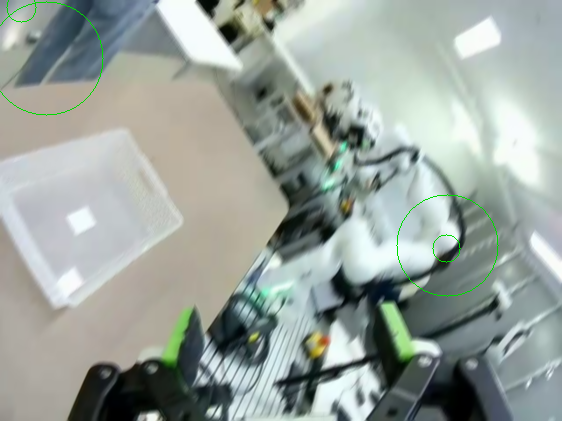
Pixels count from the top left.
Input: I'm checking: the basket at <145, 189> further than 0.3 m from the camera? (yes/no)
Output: yes
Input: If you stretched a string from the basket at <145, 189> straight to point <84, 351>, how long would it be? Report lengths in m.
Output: 0.32 m
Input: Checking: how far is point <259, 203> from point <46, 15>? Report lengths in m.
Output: 2.05 m
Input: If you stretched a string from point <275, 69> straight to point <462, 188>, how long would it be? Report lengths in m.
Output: 3.20 m
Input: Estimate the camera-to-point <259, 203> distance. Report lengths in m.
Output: 1.00 m
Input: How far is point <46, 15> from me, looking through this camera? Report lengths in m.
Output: 1.40 m
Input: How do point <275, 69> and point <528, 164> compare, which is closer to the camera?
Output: point <528, 164>
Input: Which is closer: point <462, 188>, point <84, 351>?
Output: point <84, 351>
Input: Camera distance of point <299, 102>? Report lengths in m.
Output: 2.27 m
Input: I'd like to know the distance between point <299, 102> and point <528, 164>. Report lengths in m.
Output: 2.60 m
